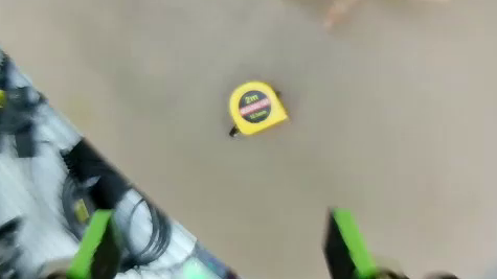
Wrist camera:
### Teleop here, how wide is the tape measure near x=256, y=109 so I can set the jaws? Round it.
Maybe 6 centimetres.

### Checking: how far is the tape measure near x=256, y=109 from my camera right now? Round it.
About 44 centimetres from the camera.

